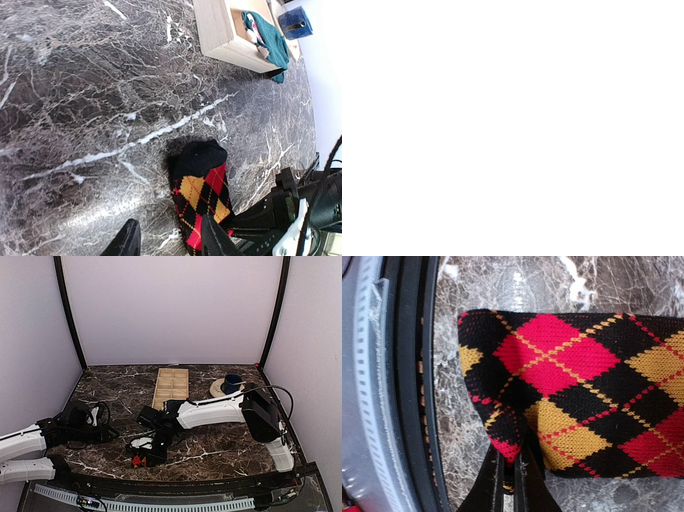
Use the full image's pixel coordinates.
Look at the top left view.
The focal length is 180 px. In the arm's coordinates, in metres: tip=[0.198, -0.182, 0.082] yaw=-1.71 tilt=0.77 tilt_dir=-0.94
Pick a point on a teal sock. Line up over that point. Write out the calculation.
Teal sock: at (267, 37)
Going straight down, the gripper lands at: (121, 194)
Error right in the picture ~ 0.176 m
Error up in the picture ~ 0.186 m
Picture right, in the arm's axes = (cos(yaw), sin(yaw)) = (cos(-1.71), sin(-1.71)) = (-0.139, -0.990)
Picture up, in the arm's axes = (-sin(yaw), cos(yaw)) = (0.990, -0.139)
Move = error right * picture right + error up * picture up = 0.176 * (-0.139, -0.990) + 0.186 * (0.990, -0.139) = (0.160, -0.200) m
Goal = tip + move = (0.198, -0.182) + (0.160, -0.200) = (0.358, -0.382) m
Length of the move = sqrt(0.160**2 + (-0.200)**2) = 0.256 m
Lined up before moving (within 0.02 m)? 0.256 >= 0.02, so no
